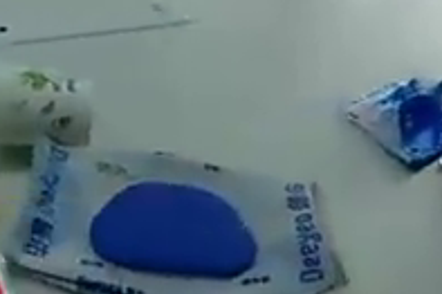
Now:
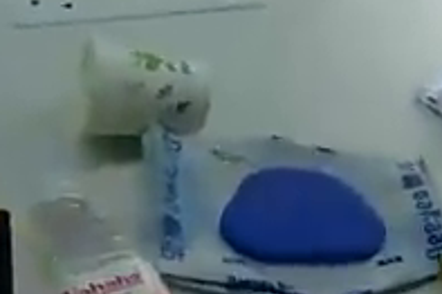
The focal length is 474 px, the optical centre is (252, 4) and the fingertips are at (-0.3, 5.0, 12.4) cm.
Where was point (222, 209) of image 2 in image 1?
[94, 216]
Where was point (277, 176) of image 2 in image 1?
[154, 189]
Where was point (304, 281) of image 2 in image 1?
[157, 290]
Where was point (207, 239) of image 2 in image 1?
[76, 241]
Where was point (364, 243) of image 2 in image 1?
[231, 261]
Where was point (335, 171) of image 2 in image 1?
[215, 189]
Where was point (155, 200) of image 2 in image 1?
[31, 204]
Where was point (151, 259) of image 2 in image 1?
[12, 253]
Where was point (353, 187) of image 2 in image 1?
[231, 205]
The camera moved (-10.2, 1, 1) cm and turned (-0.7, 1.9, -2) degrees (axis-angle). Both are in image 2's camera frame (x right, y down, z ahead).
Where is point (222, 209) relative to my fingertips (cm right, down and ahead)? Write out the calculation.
In image 1: (94, 216)
Lens distortion: too large to triangulate
Depth ≈ 26.8 cm
Right of the camera ≈ -1.8 cm
Down from the camera ≈ 12.4 cm
Offset = (right, down, depth) - fingertips = (-1.8, 12.4, 26.8) - (-0.3, 5.0, 12.4) = (-1.5, 7.4, 14.4) cm
Between the fingers? no
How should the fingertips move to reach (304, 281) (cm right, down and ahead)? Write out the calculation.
In image 1: (157, 290)
Lens distortion: too large to triangulate
Depth ≈ 23.9 cm
Right of the camera ≈ 3.0 cm
Down from the camera ≈ 16.0 cm
Offset = (right, down, depth) - fingertips = (3.0, 16.0, 23.9) - (-0.3, 5.0, 12.4) = (3.3, 11.0, 11.5) cm
Between the fingers? no
